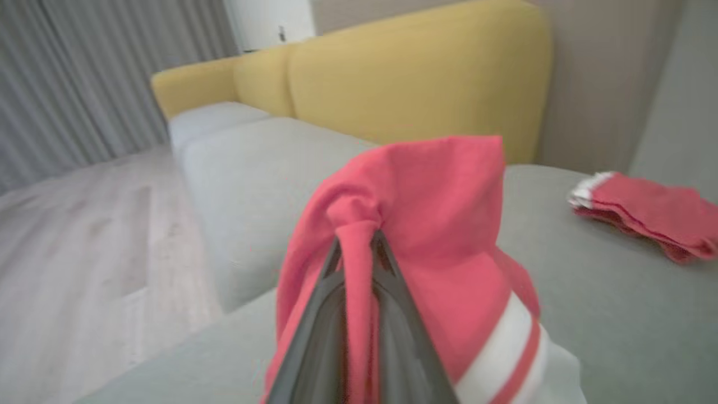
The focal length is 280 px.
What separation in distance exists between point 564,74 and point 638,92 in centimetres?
16.3

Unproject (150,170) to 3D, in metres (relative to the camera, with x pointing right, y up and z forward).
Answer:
(-1.665, 0.345, 2.131)

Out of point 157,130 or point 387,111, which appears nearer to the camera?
point 387,111

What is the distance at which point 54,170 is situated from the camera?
2452mm

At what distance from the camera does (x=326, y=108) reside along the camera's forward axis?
113.7 centimetres

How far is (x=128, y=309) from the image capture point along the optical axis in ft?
2.85

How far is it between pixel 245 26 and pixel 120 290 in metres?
2.50

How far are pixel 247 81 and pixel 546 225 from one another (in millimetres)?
2098

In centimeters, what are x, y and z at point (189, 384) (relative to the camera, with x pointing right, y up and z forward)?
(-16.1, -16.3, 25.3)

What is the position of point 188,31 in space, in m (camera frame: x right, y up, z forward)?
(-1.709, 1.827, 2.655)

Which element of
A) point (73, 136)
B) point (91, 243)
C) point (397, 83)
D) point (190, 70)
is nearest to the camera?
point (397, 83)

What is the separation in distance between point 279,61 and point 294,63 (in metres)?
0.19

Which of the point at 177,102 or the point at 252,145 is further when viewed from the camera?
the point at 177,102

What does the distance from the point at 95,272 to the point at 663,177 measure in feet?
6.49

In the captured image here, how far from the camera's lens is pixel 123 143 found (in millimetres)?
2688

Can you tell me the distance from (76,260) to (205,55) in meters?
2.52

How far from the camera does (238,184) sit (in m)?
0.68

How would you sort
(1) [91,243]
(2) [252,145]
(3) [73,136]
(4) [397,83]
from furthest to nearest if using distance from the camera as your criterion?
(3) [73,136] → (1) [91,243] → (2) [252,145] → (4) [397,83]

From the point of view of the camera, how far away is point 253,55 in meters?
1.78

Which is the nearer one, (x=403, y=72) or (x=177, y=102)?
(x=403, y=72)

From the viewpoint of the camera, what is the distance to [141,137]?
2.75m

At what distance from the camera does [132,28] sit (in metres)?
2.41

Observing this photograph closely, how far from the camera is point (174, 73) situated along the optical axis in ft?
6.85
